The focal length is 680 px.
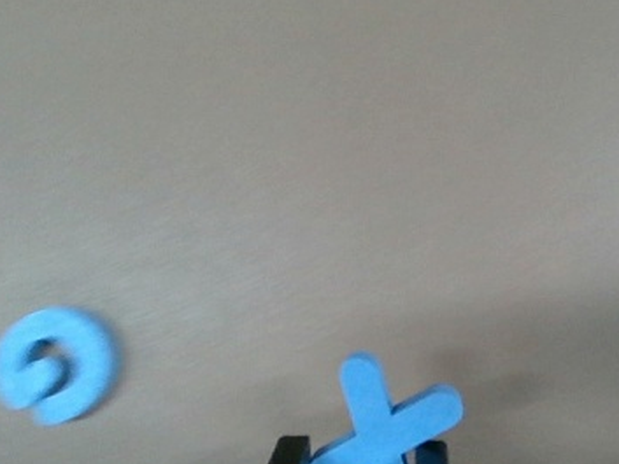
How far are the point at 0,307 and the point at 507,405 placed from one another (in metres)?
0.153

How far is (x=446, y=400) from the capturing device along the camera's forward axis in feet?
0.468

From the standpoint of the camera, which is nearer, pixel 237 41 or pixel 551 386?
pixel 551 386

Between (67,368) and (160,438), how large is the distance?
1.34 inches

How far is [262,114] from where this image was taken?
21.4 cm

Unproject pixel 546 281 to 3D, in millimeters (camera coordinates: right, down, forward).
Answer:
(71, 15, 197)

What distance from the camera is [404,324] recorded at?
7.89 inches

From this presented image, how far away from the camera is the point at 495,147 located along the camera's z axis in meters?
0.204

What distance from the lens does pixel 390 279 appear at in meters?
0.203

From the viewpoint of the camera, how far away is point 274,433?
201 millimetres

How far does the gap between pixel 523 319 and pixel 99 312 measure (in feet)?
0.415

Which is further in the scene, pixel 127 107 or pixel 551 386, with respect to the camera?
pixel 127 107

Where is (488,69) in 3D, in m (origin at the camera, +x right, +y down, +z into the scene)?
(0.056, -0.051, 0.207)

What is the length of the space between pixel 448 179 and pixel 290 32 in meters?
0.068

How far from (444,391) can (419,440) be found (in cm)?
1.2

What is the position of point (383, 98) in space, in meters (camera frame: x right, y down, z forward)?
(0.023, -0.041, 0.210)

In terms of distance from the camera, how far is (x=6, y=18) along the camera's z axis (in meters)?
0.227

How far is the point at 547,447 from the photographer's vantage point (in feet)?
0.626

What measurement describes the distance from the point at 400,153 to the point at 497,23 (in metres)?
0.052

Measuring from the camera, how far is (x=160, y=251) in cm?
21.2
